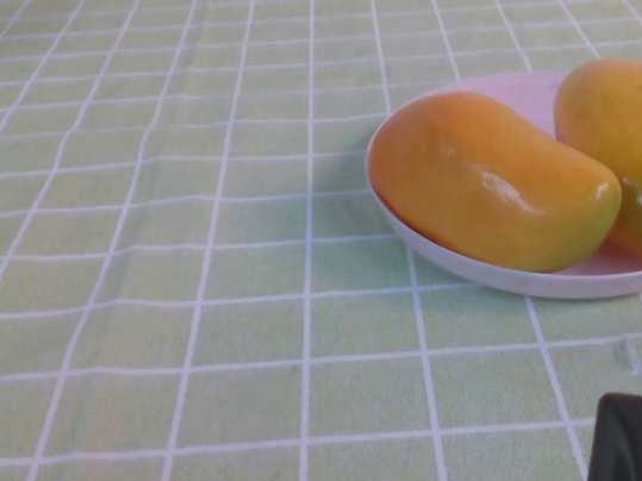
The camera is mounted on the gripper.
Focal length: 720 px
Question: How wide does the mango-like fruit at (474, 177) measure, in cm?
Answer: 6.3

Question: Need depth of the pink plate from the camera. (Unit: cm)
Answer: 31.4

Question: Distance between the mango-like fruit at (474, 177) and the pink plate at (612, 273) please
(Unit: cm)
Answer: 7.7

